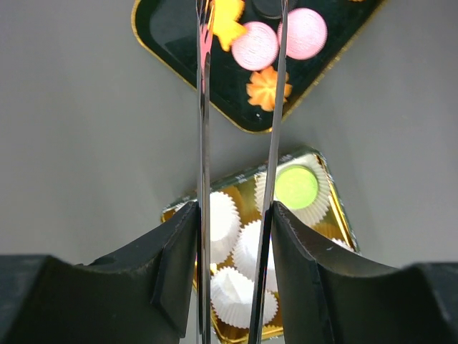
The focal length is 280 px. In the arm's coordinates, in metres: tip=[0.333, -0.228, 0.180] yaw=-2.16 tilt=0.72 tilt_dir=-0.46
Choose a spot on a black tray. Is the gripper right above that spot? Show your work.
Black tray: pixel (162, 23)
Where the gripper would land: (249, 173)
Offset right in the image ≈ -0.091 m
Offset up in the image ≈ 0.149 m
Image right, in the arm's axes = (cos(yaw), sin(yaw)) = (cos(-2.16), sin(-2.16)) = (-0.556, -0.831)
Image up, in the arm's axes = (-sin(yaw), cos(yaw)) = (0.831, -0.556)
Move = offset right * image right + offset up * image up = -0.091 * (-0.556, -0.831) + 0.149 * (0.831, -0.556) = (0.174, -0.007) m
Goal = tip + move = (0.333, -0.228) + (0.174, -0.007) = (0.507, -0.235) m
Distance to move = sqrt(0.174^2 + (-0.007)^2) = 0.174 m
Lined up (within 0.02 m)? 0.174 >= 0.02, so no
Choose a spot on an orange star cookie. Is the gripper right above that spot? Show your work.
Orange star cookie: pixel (261, 89)
Where the gripper would land: (249, 173)
Offset right in the image ≈ 0.010 m
Offset up in the image ≈ 0.080 m
Image right, in the arm's axes = (cos(yaw), sin(yaw)) = (cos(-2.16), sin(-2.16)) = (-0.556, -0.831)
Image up, in the arm's axes = (-sin(yaw), cos(yaw)) = (0.831, -0.556)
Move = offset right * image right + offset up * image up = 0.010 * (-0.556, -0.831) + 0.080 * (0.831, -0.556) = (0.061, -0.053) m
Goal = tip + move = (0.333, -0.228) + (0.061, -0.053) = (0.394, -0.281) m
Distance to move = sqrt(0.061^2 + (-0.053)^2) = 0.081 m
Lined up (within 0.02 m)? 0.081 >= 0.02, so no
